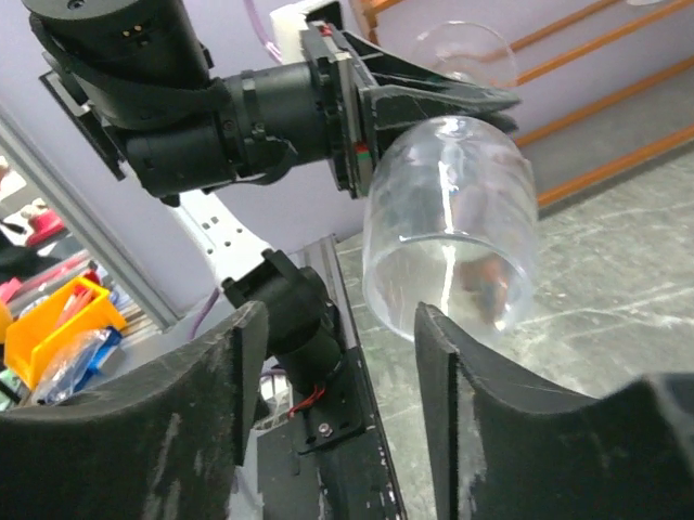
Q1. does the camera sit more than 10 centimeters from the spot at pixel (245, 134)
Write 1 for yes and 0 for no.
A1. 1

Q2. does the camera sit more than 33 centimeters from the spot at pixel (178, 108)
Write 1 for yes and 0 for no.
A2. 0

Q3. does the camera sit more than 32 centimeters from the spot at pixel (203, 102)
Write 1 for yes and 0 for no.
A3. 0

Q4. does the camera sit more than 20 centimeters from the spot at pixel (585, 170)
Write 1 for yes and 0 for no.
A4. 1

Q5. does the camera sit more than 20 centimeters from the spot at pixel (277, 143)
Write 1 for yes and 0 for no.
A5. 1

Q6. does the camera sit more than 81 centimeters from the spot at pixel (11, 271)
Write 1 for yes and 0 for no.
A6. 1

